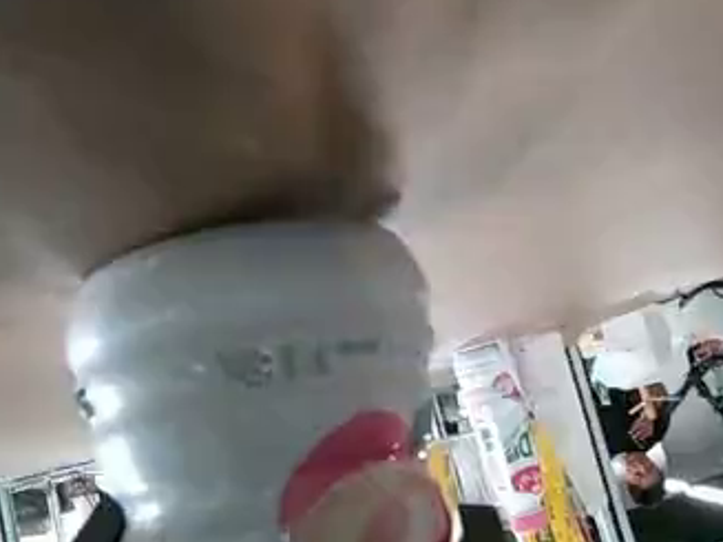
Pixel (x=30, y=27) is 0.0 cm above the table.
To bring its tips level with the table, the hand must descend 5.1 cm.
